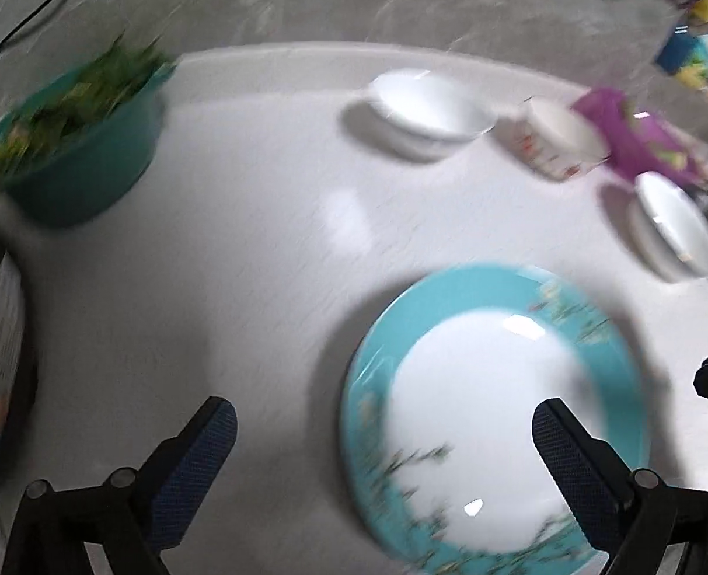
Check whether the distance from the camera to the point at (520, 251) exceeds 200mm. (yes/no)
yes

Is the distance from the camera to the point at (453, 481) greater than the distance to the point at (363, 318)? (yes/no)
no

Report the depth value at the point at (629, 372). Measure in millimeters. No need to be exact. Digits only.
204

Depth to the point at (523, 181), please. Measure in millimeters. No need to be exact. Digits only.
332

